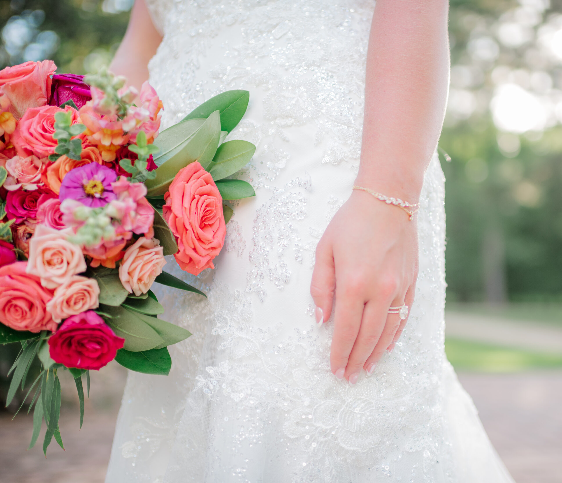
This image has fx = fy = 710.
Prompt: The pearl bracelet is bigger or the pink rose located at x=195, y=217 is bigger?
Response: pink rose

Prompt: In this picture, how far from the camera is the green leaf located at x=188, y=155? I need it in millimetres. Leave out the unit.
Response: 617

